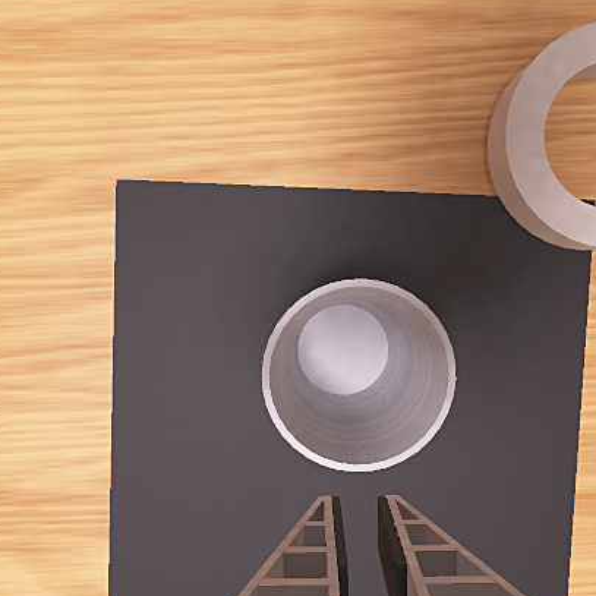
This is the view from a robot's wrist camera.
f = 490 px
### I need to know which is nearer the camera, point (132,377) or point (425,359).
Point (425,359).

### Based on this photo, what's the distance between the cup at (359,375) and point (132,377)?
Roughly 12.9 centimetres.

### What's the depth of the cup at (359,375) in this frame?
Roughly 27.7 centimetres.

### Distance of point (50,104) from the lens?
Roughly 27.4 centimetres.

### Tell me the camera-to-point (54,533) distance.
Roughly 28.5 centimetres.

